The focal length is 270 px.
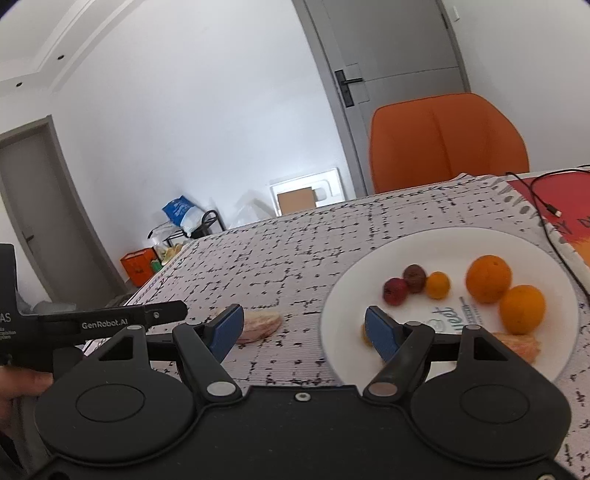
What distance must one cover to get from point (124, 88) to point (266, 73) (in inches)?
48.14

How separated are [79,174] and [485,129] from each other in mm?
3000

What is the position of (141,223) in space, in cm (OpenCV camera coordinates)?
(-145.3, -18.3, 217.3)

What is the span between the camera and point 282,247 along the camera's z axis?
1.384ft

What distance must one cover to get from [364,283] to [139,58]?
228.8 cm

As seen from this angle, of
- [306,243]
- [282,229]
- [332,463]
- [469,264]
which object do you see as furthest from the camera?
[282,229]

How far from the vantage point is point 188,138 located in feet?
5.717

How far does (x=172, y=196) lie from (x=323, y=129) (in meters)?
1.271

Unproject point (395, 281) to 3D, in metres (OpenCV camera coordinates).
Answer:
(0.081, 0.033, 0.229)

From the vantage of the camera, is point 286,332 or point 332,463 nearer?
point 332,463

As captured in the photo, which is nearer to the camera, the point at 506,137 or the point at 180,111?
the point at 506,137

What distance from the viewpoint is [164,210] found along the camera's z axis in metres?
1.776

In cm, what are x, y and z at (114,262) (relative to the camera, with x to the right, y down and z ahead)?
(-192.4, 18.8, 232.8)

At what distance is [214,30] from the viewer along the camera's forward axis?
4.363 feet

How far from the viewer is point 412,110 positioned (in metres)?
0.657

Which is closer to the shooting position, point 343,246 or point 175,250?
point 343,246

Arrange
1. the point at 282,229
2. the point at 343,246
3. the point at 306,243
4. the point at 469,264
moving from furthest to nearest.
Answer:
the point at 282,229 → the point at 306,243 → the point at 343,246 → the point at 469,264

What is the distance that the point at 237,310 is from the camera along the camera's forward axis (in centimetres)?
12.7

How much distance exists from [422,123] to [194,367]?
0.775m

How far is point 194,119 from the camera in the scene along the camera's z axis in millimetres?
1668

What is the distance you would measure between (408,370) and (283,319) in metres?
0.224

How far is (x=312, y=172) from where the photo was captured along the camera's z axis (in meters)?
1.718

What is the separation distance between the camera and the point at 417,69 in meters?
1.261
